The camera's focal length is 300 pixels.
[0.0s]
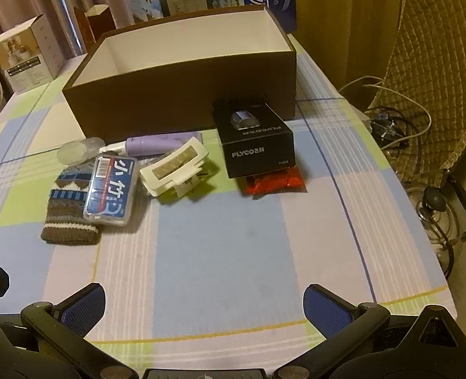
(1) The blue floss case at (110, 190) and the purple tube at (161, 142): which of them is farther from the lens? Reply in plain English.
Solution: Probably the purple tube.
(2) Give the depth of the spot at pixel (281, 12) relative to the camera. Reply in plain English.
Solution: Somewhere near 628 mm.
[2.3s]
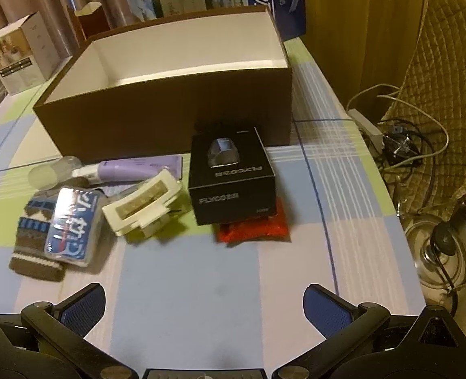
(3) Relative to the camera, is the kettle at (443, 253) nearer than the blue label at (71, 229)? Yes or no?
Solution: no
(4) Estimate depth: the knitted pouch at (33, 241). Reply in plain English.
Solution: Around 306 mm.
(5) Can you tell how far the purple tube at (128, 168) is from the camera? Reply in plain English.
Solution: Roughly 379 mm from the viewpoint.
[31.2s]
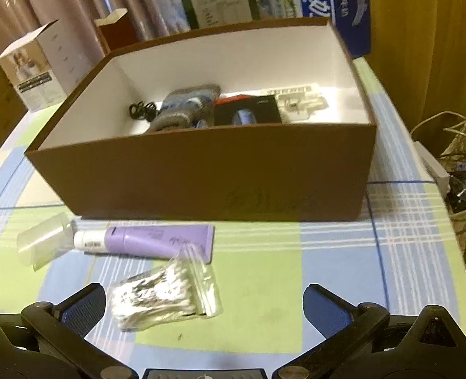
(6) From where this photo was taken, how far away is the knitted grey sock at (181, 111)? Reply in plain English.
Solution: About 371 mm from the camera.
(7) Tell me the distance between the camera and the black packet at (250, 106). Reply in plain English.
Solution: It's about 359 mm away.
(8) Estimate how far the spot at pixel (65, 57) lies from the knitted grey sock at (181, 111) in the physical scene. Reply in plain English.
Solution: The distance is about 467 mm.
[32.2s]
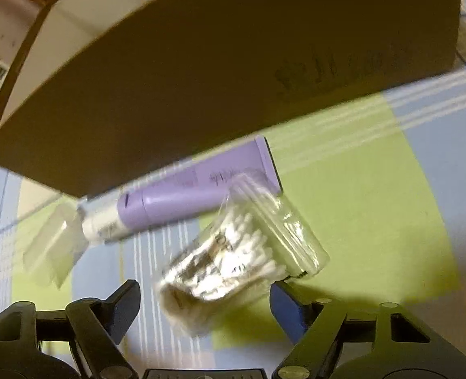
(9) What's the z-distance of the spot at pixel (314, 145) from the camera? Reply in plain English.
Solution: Estimated at 188 mm.
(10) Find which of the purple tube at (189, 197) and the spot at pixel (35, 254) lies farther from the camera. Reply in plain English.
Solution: My answer is the spot at pixel (35, 254).
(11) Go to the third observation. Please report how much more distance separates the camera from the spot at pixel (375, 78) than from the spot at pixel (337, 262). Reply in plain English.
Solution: 183 mm.
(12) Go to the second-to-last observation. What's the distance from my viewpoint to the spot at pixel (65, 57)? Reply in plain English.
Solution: Depth: 604 mm.
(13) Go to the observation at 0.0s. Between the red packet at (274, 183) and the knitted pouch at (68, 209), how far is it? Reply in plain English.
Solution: 261 mm or so.
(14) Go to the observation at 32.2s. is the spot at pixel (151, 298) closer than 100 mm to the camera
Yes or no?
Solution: no
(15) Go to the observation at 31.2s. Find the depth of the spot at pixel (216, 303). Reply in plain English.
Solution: It's about 255 mm away.
